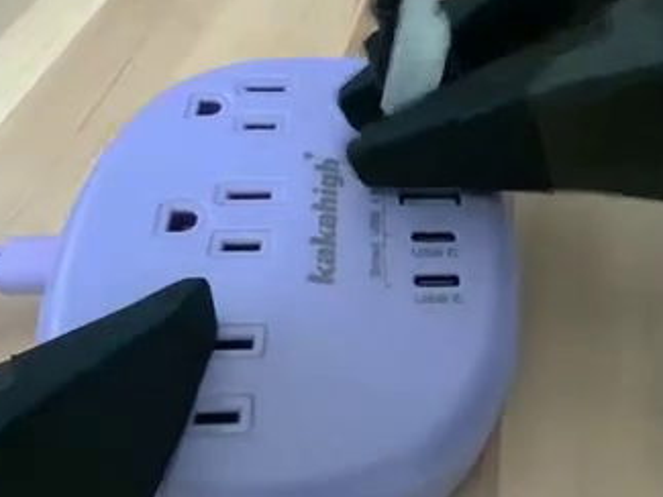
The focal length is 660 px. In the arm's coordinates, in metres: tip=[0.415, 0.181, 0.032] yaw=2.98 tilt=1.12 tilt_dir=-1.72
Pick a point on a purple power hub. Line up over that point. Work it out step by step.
Purple power hub: pixel (360, 275)
Where the gripper would land: (459, 328)
Gap right in the picture ≈ -0.017 m
Gap up in the picture ≈ 0.009 m
Picture right, in the arm's axes = (cos(yaw), sin(yaw)) = (cos(2.98), sin(2.98)) = (-0.987, 0.161)
Picture up, in the arm's axes = (-sin(yaw), cos(yaw)) = (-0.161, -0.987)
Move = gap right × picture right + gap up × picture up = -0.017 × (-0.987, 0.161) + 0.009 × (-0.161, -0.987) = (0.015, -0.012) m
Goal = tip + move = (0.415, 0.181) + (0.015, -0.012) = (0.430, 0.169) m
Length of the move = √(0.015² + (-0.012)²) = 0.019 m
Lined up already (within 0.02 m)? 0.019 < 0.02, so yes
